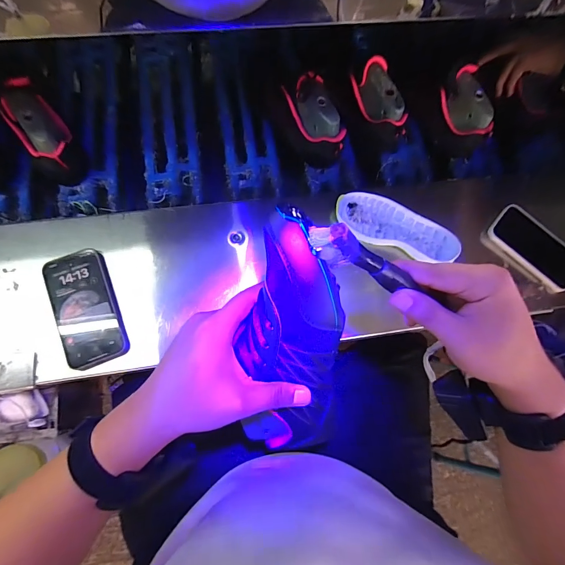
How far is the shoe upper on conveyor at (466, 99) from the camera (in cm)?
57.3
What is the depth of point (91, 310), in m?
0.47
